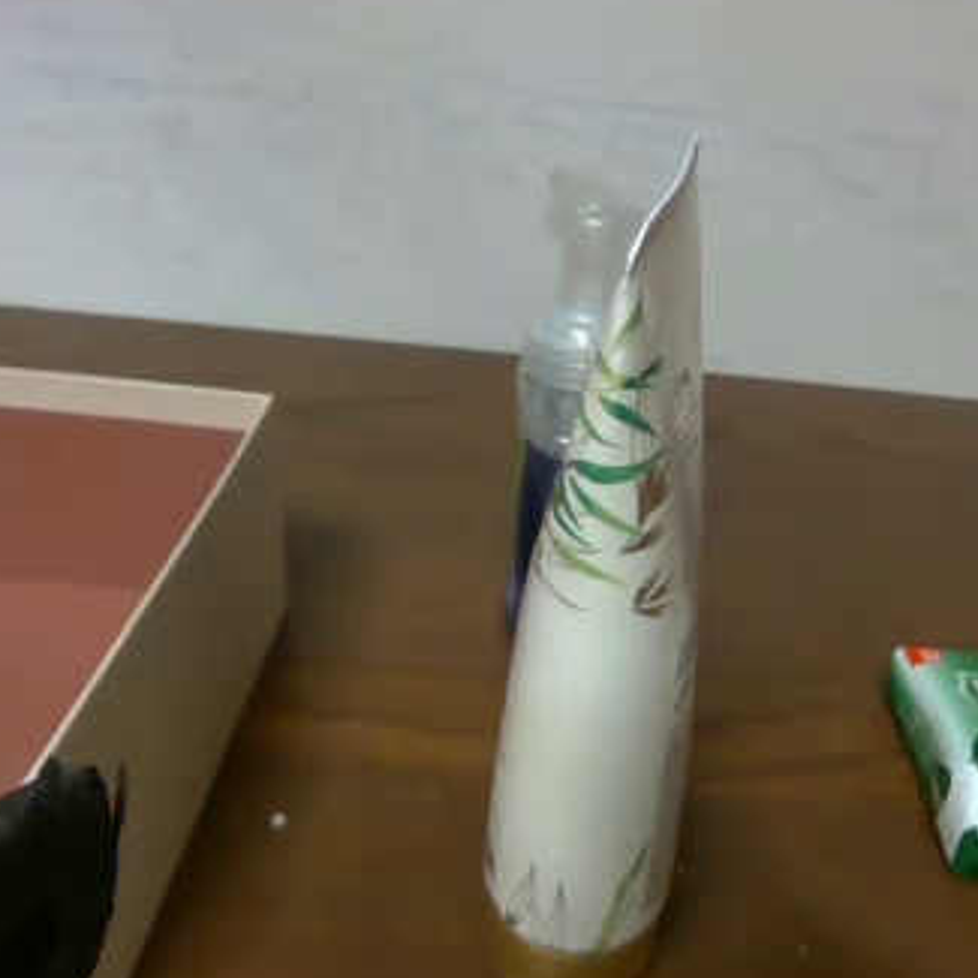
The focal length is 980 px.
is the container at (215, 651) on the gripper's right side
no
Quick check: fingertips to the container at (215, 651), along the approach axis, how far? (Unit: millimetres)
~172 mm
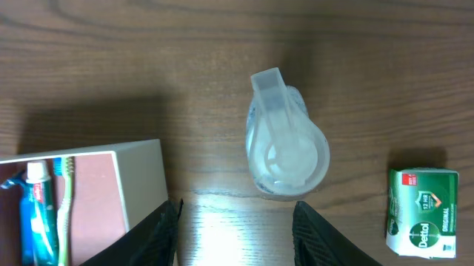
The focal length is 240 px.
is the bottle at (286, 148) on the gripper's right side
yes
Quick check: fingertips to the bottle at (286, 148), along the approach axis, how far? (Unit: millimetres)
~18 mm
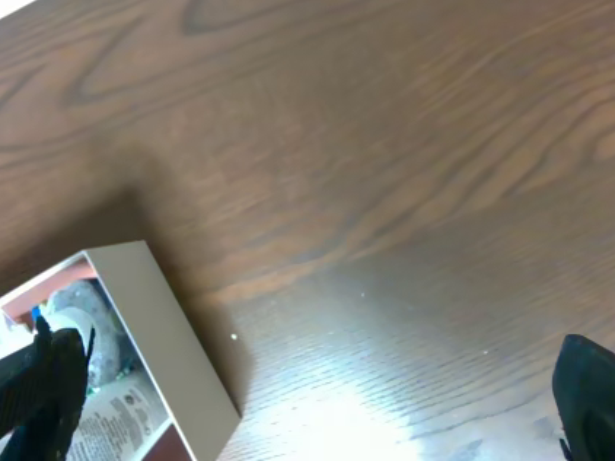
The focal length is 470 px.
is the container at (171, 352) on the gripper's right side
no
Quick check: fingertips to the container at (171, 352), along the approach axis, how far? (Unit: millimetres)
~226 mm
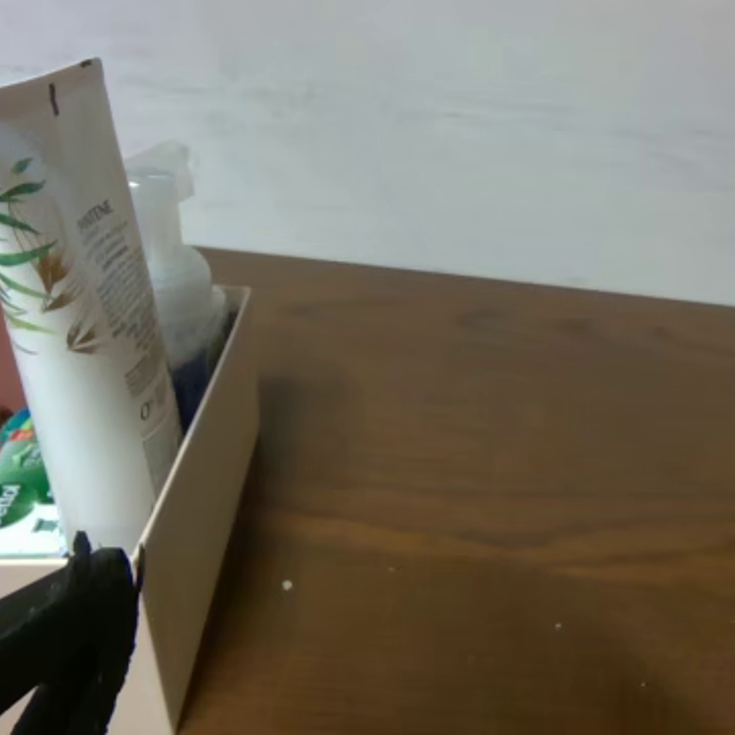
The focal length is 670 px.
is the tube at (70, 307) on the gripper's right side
no
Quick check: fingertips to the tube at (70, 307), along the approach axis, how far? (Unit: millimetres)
~103 mm
